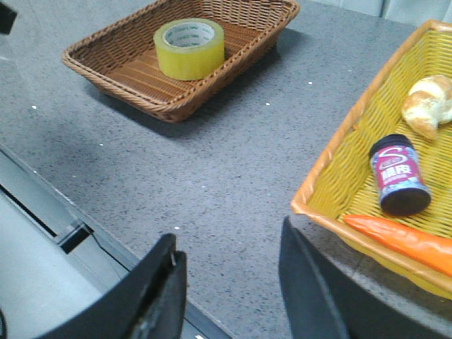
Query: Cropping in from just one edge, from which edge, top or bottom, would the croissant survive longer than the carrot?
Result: bottom
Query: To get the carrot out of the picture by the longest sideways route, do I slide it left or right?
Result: left
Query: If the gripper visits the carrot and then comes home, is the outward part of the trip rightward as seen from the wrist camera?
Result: yes
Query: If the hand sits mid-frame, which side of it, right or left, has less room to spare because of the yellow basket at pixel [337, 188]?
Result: right
